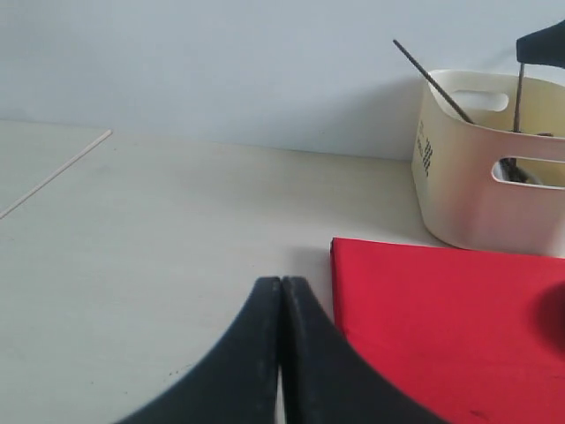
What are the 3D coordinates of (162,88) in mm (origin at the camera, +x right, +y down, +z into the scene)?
(-178, -156, 658)

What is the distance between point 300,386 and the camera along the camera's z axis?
0.226 ft

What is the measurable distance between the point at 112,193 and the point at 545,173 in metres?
0.506

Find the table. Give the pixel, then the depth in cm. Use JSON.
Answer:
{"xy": [133, 266], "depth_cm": 42.3}

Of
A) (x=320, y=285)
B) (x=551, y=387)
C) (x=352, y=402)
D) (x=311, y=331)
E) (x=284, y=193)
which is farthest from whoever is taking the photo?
(x=284, y=193)

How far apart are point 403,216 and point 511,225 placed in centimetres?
11.7

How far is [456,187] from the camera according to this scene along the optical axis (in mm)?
447

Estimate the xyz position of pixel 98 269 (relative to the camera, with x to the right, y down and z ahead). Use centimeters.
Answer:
(-17.4, 7.4, 41.7)

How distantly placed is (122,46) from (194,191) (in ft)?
0.830

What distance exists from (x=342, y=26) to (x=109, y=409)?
1.650 ft

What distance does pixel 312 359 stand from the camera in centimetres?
7.6

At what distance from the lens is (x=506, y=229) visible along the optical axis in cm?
44.8

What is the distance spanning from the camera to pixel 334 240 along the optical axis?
43.7 centimetres

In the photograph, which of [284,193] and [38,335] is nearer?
[38,335]

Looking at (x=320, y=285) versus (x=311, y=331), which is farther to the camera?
(x=320, y=285)

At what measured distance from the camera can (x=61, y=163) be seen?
605 millimetres

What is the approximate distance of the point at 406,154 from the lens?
2.163 ft

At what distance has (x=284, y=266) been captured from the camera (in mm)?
433
